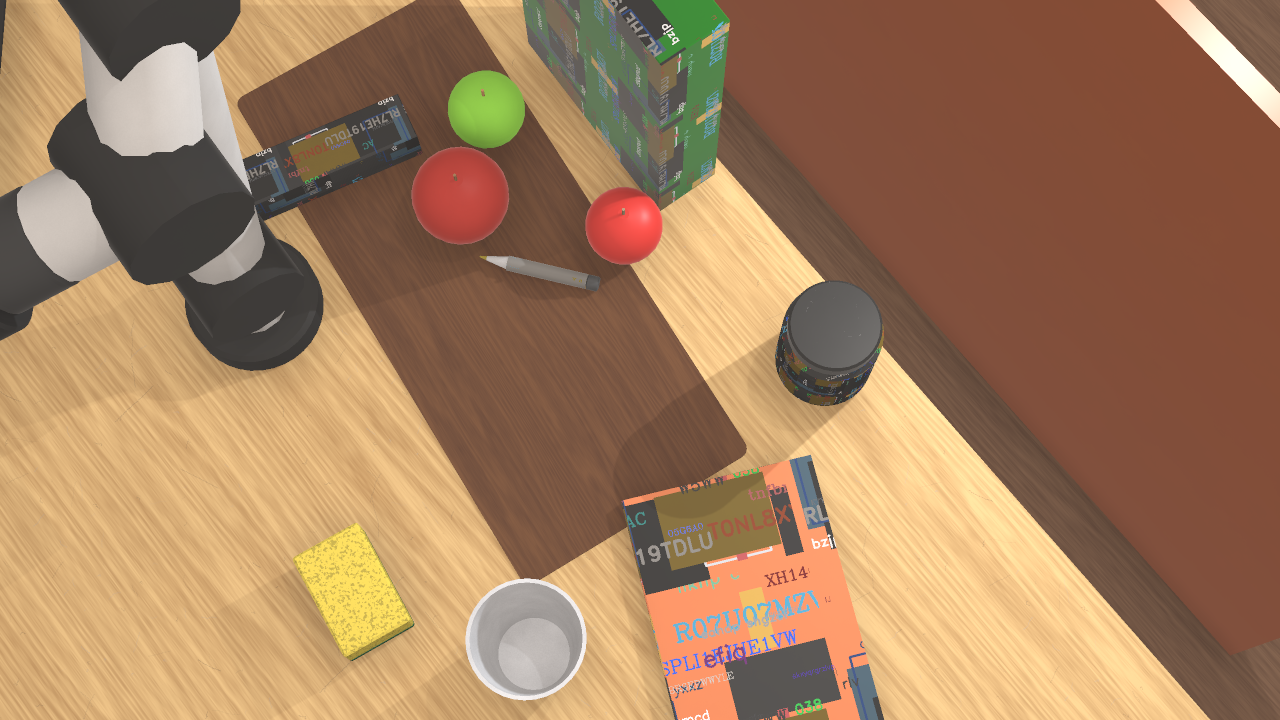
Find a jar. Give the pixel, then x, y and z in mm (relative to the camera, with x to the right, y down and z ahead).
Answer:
(829,343), at (145, -13, 1401)

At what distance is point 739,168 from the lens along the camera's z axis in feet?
7.988

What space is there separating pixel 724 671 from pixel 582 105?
48.5 centimetres

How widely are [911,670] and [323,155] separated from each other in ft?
2.074

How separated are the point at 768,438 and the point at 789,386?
0.046 meters

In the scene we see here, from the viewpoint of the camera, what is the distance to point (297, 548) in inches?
57.76

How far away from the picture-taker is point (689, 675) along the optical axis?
142.8cm

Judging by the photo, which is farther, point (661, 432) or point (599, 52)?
point (661, 432)

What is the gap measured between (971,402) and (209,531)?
3.840 feet

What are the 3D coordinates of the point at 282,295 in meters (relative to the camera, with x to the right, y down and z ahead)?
(-0.273, -0.049, 1.403)

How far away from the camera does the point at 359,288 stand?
1523 mm

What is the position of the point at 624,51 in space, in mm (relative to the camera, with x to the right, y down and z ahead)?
(-11, -222, 1319)

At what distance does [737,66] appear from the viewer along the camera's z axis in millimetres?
2366

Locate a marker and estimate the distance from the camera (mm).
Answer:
[546, 272], 1513 mm

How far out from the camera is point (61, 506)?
1477 mm

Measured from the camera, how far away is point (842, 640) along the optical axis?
1.435 metres

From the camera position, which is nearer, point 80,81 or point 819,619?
point 819,619

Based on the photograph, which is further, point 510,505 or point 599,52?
point 510,505

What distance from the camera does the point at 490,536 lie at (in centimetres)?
146.9
